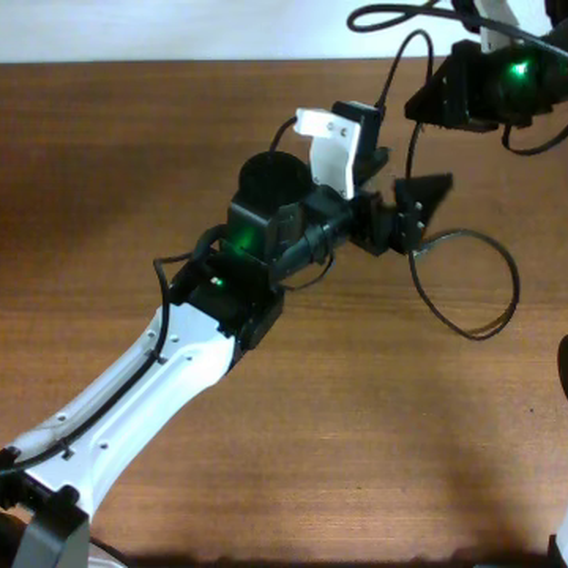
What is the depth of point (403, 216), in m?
0.623
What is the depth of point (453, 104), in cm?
60.7
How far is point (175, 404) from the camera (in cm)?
52.6
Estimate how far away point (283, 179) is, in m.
0.552
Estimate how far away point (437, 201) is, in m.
0.661
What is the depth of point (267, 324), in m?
0.591
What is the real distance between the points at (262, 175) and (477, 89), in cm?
20.5
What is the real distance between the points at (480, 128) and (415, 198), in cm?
9.5
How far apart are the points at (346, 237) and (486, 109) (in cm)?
16.2
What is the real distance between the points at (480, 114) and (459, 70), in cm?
4.1
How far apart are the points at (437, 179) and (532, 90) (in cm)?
11.0
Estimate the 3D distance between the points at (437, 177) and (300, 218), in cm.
15.9
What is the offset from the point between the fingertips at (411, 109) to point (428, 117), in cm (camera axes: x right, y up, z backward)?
1.2, -1.4, 2.6
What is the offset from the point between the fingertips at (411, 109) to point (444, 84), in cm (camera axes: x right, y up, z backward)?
2.5, 1.5, 3.5
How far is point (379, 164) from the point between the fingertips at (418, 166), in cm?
4.7
